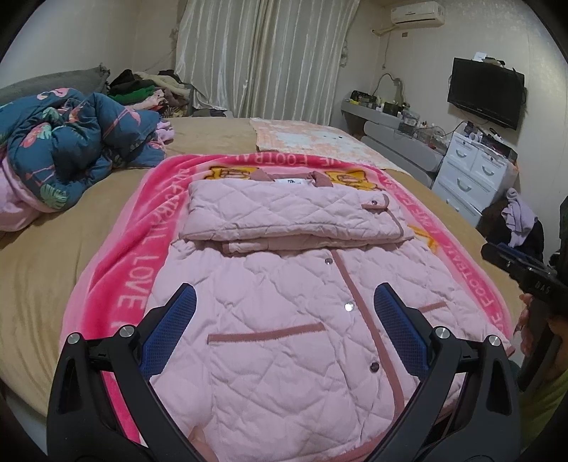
(1) what depth is the surface at x=349, y=64 at
A rough figure will do. Don't use digits.
Solution: two thousand three hundred sixteen millimetres
(2) Depth to the surface at x=363, y=148, please. A rough figure will do. Don't use digits.
Solution: one thousand two hundred sixty-six millimetres
(3) distance from camera to the surface at x=159, y=62? A rough figure will do. Don't use digits.
Solution: one thousand seven hundred ninety-two millimetres
